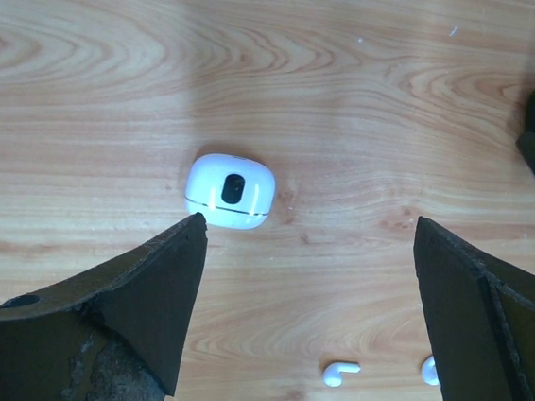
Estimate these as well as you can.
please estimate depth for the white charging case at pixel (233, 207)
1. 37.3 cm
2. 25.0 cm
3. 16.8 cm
2
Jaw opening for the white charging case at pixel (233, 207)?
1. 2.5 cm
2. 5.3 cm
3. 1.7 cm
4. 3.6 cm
2
